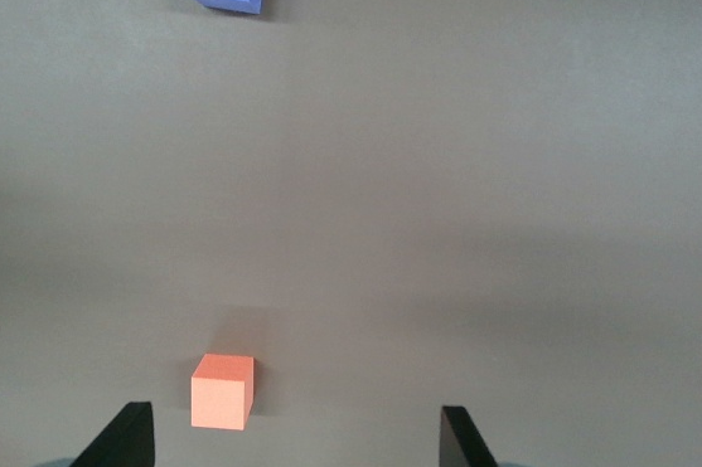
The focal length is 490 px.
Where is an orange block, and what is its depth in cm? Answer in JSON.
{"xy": [222, 383], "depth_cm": 54.4}
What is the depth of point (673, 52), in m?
0.50
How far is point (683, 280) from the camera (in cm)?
56.2
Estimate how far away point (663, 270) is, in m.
0.56
